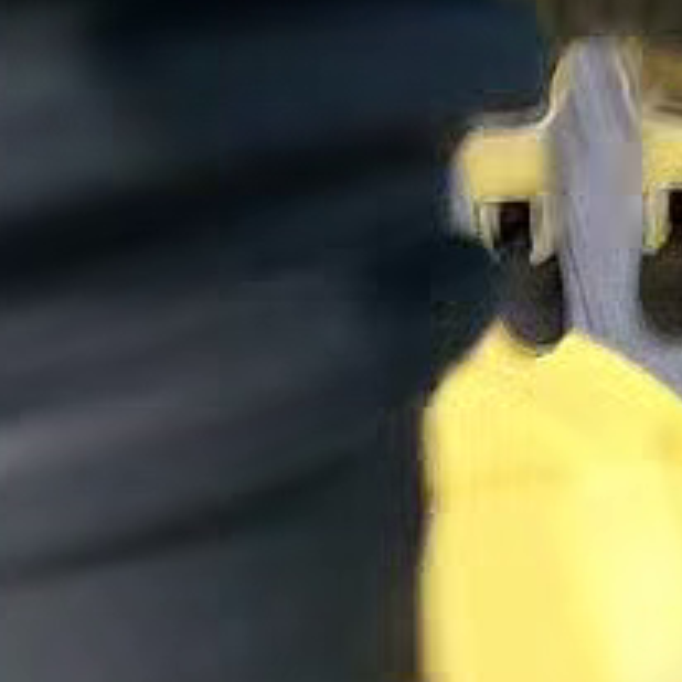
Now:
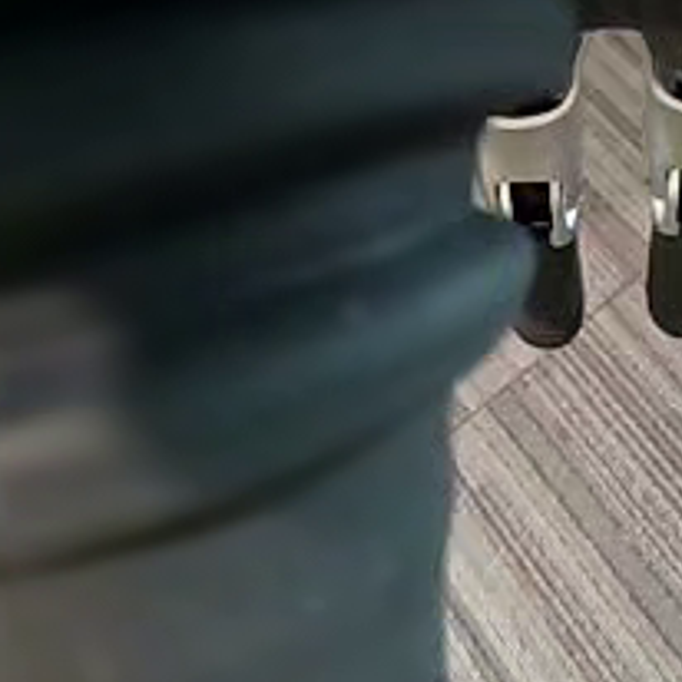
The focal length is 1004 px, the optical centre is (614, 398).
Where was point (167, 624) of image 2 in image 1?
on the gripper
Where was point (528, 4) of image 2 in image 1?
on the gripper
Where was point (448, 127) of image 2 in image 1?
on the gripper
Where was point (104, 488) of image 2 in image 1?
on the gripper
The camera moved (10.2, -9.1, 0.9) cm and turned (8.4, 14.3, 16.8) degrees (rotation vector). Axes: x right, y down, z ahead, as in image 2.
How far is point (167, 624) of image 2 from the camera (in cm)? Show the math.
Match in image 1: it moves with the camera, so can't triangulate
Depth: about 5.1 cm
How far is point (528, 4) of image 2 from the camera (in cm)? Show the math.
Match in image 1: it moves with the camera, so can't triangulate
Depth: about 5.4 cm
